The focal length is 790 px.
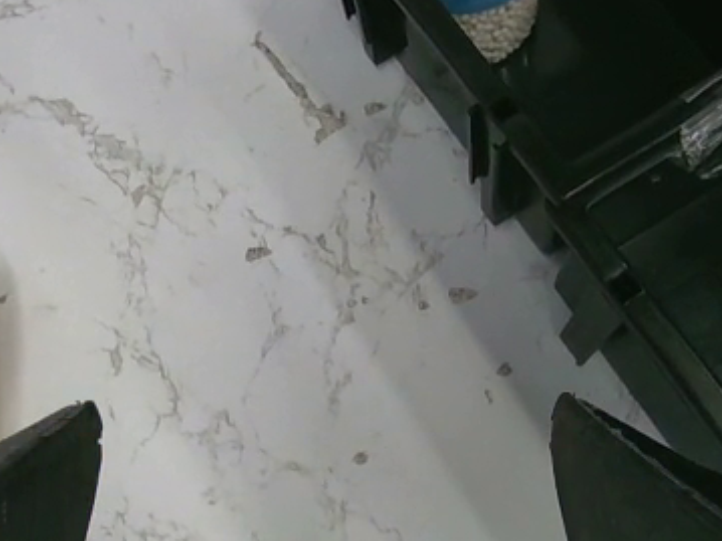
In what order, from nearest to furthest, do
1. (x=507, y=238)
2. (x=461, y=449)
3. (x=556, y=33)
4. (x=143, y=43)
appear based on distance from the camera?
(x=461, y=449)
(x=507, y=238)
(x=556, y=33)
(x=143, y=43)

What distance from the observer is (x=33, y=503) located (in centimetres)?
11.4

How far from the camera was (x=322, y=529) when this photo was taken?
0.953 feet

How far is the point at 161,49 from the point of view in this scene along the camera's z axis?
14.30 inches

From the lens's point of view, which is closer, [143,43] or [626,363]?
[626,363]

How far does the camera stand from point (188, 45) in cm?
36.2

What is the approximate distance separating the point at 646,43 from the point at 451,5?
0.093m

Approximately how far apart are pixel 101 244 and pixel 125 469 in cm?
9.7

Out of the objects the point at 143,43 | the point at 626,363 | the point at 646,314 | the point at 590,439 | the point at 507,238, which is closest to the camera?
the point at 590,439

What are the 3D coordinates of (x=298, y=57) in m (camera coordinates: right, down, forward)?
(-0.028, -0.094, 0.353)

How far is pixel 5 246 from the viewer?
1.123 ft

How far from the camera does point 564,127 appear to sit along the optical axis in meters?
0.327

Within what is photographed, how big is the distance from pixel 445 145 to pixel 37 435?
0.788ft

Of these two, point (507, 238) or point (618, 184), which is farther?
point (507, 238)

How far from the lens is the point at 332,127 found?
341 millimetres

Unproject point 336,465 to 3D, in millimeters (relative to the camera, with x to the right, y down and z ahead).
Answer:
(-9, 75, 297)

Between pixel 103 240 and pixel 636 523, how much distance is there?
0.915 ft

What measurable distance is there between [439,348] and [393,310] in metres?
0.024

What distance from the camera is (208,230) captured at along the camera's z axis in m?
0.333

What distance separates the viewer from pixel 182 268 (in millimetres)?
329

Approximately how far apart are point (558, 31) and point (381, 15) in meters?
0.081

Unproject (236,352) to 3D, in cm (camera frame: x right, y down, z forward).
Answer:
(-5.0, 3.3, 31.6)

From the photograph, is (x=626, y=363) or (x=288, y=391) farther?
(x=288, y=391)
